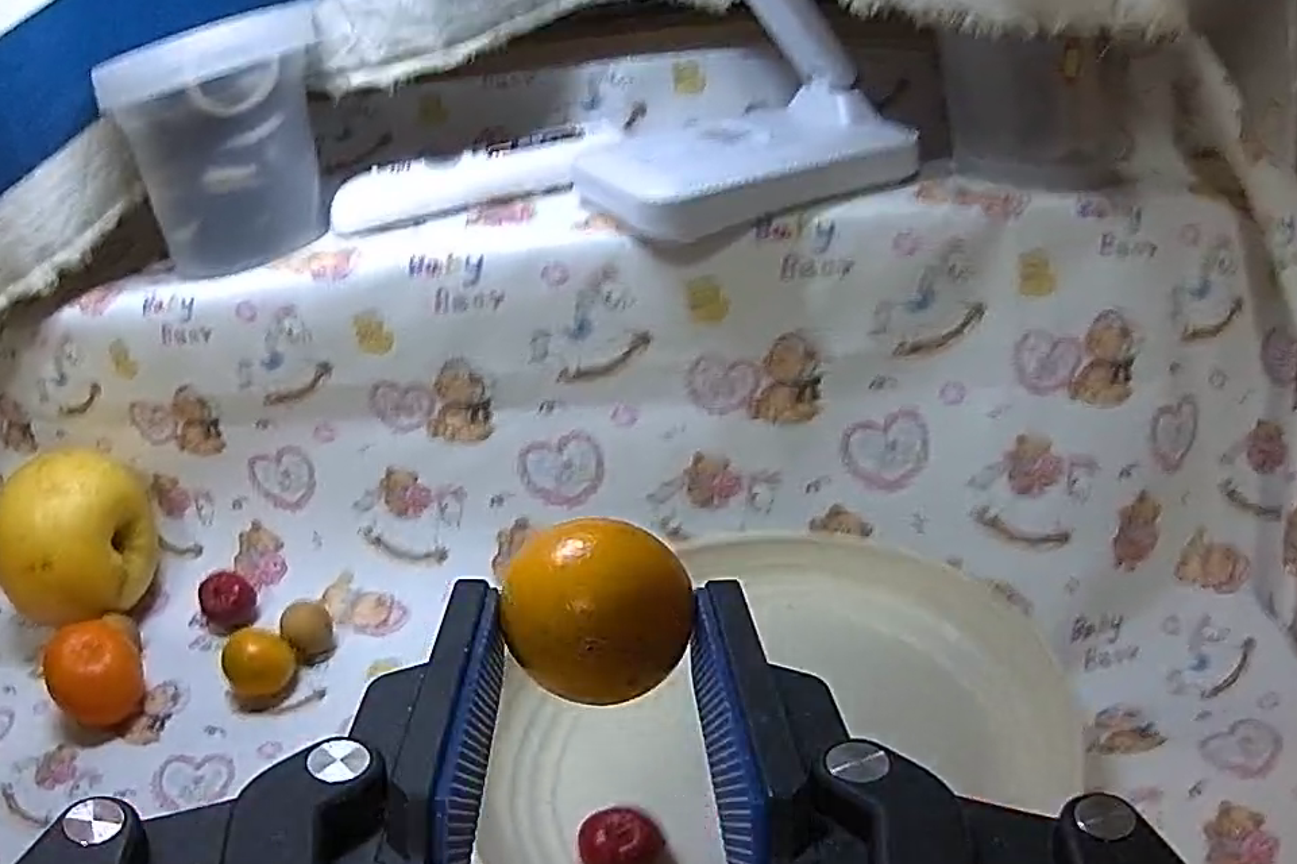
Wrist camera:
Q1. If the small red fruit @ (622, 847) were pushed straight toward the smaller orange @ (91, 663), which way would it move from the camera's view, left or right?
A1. Left

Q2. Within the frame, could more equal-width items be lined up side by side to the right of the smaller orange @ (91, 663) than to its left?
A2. Yes

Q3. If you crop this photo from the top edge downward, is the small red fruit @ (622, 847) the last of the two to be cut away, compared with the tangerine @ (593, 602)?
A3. Yes

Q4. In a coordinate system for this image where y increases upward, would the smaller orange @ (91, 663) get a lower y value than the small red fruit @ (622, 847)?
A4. No

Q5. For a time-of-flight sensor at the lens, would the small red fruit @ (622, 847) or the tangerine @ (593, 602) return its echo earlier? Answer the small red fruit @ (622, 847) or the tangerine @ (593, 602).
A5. The tangerine

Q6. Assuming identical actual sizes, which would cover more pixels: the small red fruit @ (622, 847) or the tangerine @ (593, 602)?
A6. The tangerine

